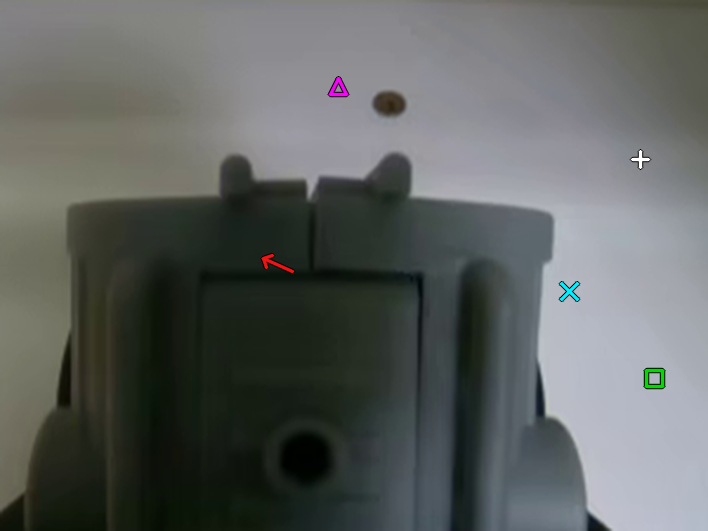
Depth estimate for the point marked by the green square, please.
151 mm from the camera.
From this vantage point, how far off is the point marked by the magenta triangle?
178 mm or so.
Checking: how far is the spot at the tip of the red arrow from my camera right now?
I'd estimate 66 mm.
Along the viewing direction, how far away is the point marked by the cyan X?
About 158 mm.
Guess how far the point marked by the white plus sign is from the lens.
I'd estimate 174 mm.
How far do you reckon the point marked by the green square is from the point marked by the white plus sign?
Roughly 50 mm in a straight line.
